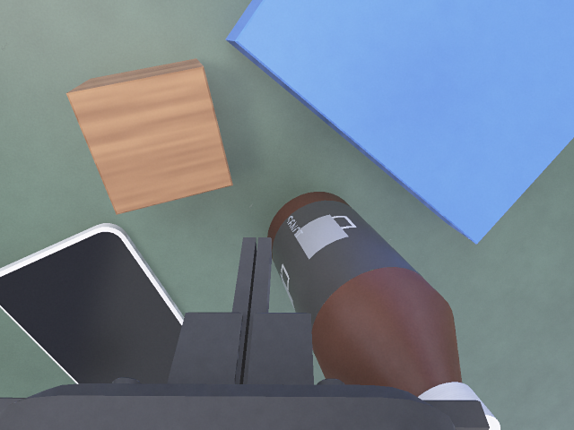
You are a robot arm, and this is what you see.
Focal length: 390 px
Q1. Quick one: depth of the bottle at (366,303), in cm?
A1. 15.2 cm

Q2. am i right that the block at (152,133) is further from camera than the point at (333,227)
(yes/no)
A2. No

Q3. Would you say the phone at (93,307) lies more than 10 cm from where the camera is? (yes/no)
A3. Yes

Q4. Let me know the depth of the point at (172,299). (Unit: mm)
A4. 252 mm

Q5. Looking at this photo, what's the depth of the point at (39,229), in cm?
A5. 21.3 cm

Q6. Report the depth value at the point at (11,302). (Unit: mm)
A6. 217 mm

